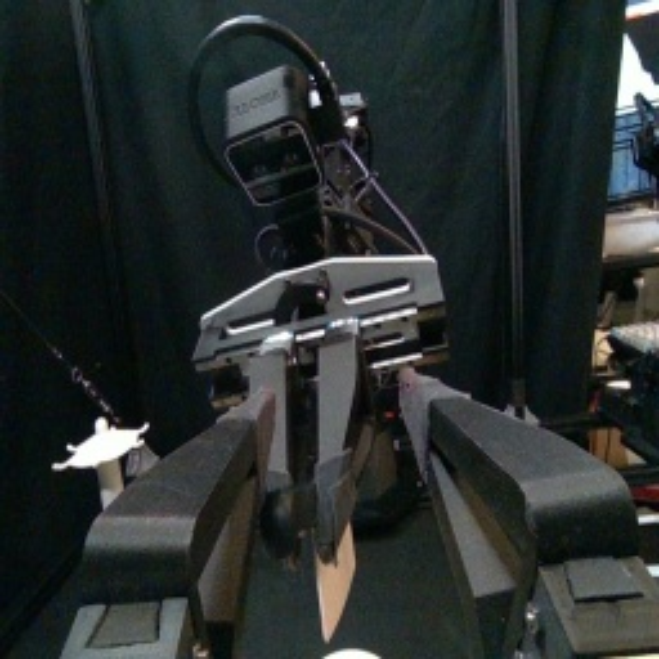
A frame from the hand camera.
Pixel (601, 523) has a depth from the camera of 72 mm.
